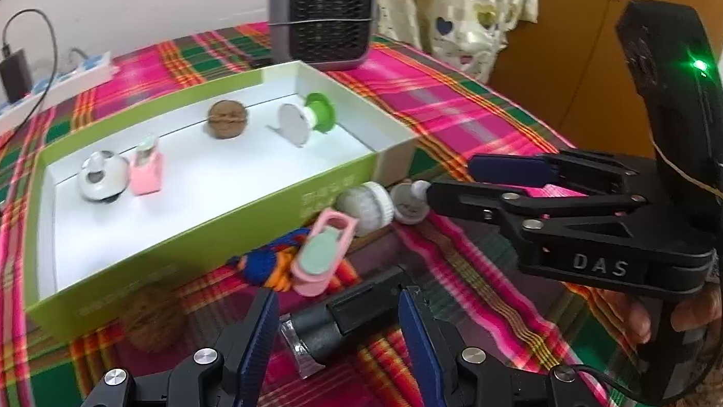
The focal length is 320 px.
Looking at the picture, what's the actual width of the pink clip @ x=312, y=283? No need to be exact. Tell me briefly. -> 19 mm
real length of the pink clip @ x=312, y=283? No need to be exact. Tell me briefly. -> Best guess, 46 mm.
